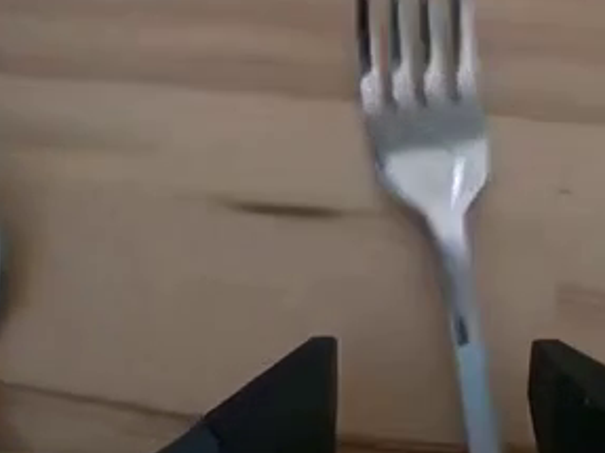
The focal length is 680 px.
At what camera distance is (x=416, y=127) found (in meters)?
0.127

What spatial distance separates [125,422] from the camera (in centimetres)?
12.1

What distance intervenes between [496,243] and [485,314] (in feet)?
0.044

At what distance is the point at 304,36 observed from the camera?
0.134 metres

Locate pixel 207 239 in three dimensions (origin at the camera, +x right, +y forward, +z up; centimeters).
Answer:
(-1.7, 12.7, -0.2)

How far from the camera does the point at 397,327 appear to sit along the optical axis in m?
0.120

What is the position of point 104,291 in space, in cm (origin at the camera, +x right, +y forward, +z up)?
(-3.5, 12.6, -1.2)

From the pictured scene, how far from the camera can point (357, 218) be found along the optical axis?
0.411ft

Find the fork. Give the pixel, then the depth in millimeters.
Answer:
(426, 121), 127 millimeters

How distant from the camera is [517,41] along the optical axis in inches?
5.11

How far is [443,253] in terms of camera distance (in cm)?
12.0

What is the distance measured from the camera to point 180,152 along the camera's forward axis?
0.430ft

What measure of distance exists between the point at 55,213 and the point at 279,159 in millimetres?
42

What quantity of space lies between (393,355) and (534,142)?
0.048m
